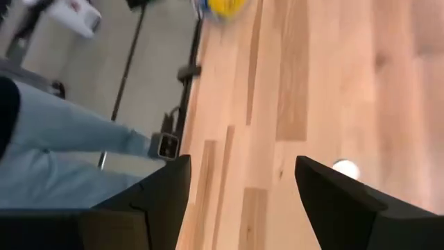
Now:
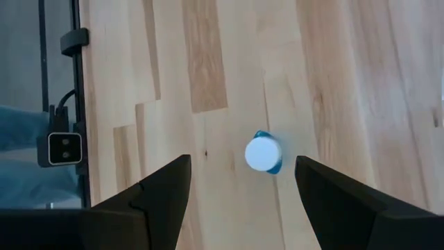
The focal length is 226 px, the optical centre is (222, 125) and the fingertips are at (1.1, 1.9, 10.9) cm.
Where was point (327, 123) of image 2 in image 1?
[392, 170]
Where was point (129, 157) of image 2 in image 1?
[213, 166]
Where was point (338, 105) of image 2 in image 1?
[404, 158]
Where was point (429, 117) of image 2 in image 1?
out of view
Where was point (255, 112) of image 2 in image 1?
[329, 149]
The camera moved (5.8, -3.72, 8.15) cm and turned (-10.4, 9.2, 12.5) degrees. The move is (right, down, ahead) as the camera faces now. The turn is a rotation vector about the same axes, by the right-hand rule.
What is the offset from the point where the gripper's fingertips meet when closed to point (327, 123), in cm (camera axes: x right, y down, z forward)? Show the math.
Match in image 1: (392, 170)
Lens distortion: small
With the camera's turn undone = (392, 170) rotated by (10.4, -9.2, -12.5) degrees = (341, 96)
Parallax in y = 96 − 123 = -27 px
Pixels from centre = 96 − 125 = -29 px
Depth = (focal length × move down − pixels from centre × move ahead) / parallax = (226 × (-3.72) − (-29) × 8.15) / (-27) = (-840.72 − (-236.35)) / (-27) = -604.37 / (-27) = 22.4 cm
Right of the camera = (x − centre x) × depth / focal length = (327 − 222) × 22.4 / 226 = 10.4 cm
Down from the camera = (y − centre y) × depth / focal length = (123 − 125) × 22.4 / 226 = -0.2 cm
Offset = (right, down, depth) − fingertips = (10.4, -0.2, 22.4) − (1.1, 1.9, 10.9) = (9.3, -2.1, 11.5) cm
Is that point where the fingertips would close? no
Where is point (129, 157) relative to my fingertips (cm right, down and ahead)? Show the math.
Match in image 1: (213, 166)
Lens distortion: small
With the camera's turn undone = (213, 166) rotated by (10.4, -9.2, -12.5) degrees = (181, 130)
Parallax in x = 181 − 129 = 52 px
Pixels from centre = 181 − 222 = -41 px
Depth = (focal length × move right − pixels from centre × move ahead) / parallax = (226 × 5.8 − (-41) × 8.15) / 52 = (1310.8 − (-334.15)) / 52 = 1644.95 / 52 = 31.6 cm
Right of the camera = (x − centre x) × depth / focal length = (129 − 222) × 31.6 / 226 = -13.0 cm
Down from the camera = (y − centre y) × depth / focal length = (157 − 125) × 31.6 / 226 = 4.5 cm
Offset = (right, down, depth) − fingertips = (-13.0, 4.5, 31.6) − (1.1, 1.9, 10.9) = (-14.1, 2.6, 20.7) cm
Is that point where the fingertips would close? no
